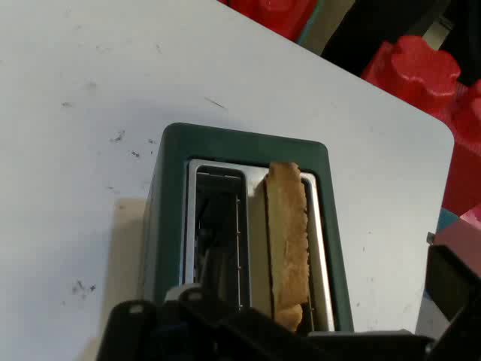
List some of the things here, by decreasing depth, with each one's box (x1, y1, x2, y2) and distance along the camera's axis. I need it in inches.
- green toaster: [141, 123, 353, 334], 15.1 in
- bread slice: [265, 163, 309, 330], 10.3 in

